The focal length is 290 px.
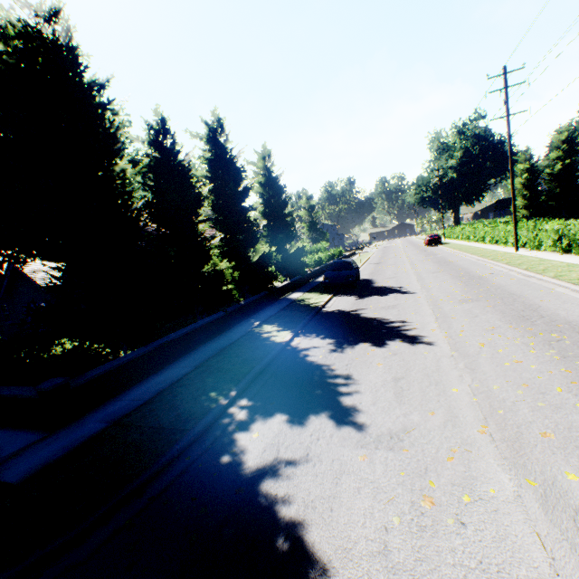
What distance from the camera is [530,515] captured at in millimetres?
2756

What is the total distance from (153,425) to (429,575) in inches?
187

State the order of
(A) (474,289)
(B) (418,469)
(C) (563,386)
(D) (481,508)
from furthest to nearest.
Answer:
(A) (474,289) > (C) (563,386) > (B) (418,469) > (D) (481,508)

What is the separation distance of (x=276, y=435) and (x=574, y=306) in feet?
29.7

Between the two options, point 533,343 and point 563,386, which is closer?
point 563,386

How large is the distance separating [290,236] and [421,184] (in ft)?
177

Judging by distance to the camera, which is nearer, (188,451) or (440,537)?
(440,537)

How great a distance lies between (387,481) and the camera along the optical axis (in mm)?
3412

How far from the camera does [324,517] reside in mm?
3107

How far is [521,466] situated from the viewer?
3.30 meters

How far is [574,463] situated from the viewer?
322 cm

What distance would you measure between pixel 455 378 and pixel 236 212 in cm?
1341

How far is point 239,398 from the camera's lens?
20.1ft

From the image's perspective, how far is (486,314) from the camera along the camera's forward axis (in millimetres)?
8633

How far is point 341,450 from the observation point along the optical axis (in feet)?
13.3

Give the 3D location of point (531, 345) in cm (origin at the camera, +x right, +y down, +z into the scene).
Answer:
(518, 119, 620)

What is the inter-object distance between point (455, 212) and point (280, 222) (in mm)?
63106

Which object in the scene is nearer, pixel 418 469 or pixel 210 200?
pixel 418 469

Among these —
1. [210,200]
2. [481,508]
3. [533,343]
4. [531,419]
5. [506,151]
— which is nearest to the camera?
[481,508]

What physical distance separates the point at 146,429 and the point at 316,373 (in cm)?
358

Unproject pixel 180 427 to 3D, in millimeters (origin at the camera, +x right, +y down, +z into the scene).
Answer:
(-1946, 2463, 5168)

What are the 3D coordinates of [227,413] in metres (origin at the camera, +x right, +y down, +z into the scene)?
(-1.20, 2.40, 5.59)

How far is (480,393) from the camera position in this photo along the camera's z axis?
479 cm
